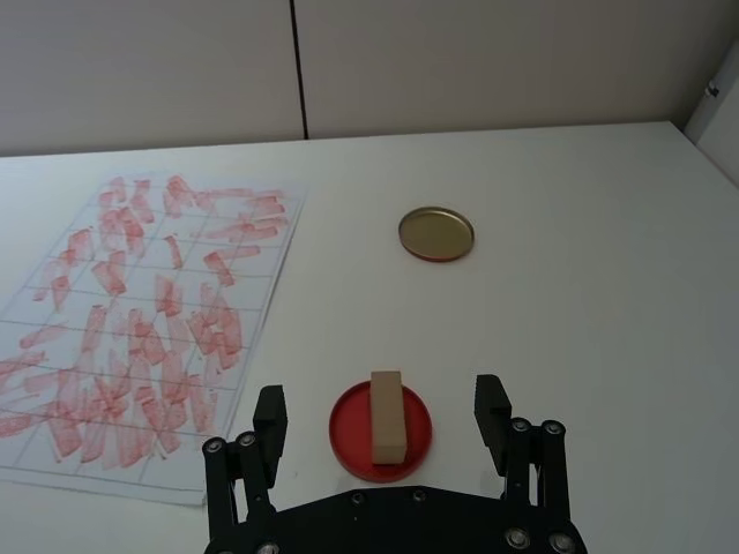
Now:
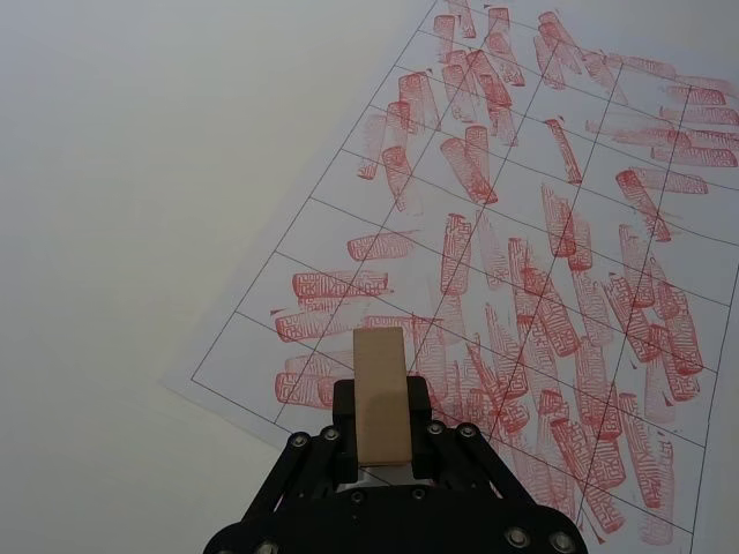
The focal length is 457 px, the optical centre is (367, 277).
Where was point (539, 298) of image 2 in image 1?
[144, 337]
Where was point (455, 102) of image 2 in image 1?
[105, 241]
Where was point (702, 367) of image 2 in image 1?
[241, 347]
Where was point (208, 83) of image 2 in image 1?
out of view
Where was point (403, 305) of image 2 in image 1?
[53, 365]
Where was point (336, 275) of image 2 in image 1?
[9, 360]
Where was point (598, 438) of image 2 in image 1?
[172, 403]
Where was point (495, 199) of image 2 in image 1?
[125, 290]
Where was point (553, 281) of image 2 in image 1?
[154, 326]
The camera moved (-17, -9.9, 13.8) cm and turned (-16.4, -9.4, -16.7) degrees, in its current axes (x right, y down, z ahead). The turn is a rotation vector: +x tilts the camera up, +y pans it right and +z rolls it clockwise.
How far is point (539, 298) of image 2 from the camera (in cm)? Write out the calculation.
In image 1: (144, 337)
Lens distortion: small
Without the rotation = (144, 337) rotated by (16.4, 9.4, 16.7) degrees = (238, 153)
Shift in x = 238 - 539 = -301 px
Pixels from centre = 238 - 367 = -129 px
Depth = (focal length · move right - pixels from centre · move ahead) / shift = (457 · (-17) - (-129) · 13.8) / (-301) = (-7769 - (-1780.2)) / (-301) = -5988.8 / (-301) = 19.9 cm
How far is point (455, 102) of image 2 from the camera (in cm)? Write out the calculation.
In image 1: (105, 241)
Lens distortion: small
Without the rotation = (105, 241) rotated by (16.4, 9.4, 16.7) degrees = (219, 46)
Shift in x = 219 - 455 = -236 px
Pixels from centre = 219 - 367 = -148 px
Depth = (focal length · move right - pixels from centre · move ahead) / shift = (457 · (-17) - (-148) · 13.8) / (-236) = (-7769 - (-2042.4)) / (-236) = -5726.6 / (-236) = 24.3 cm
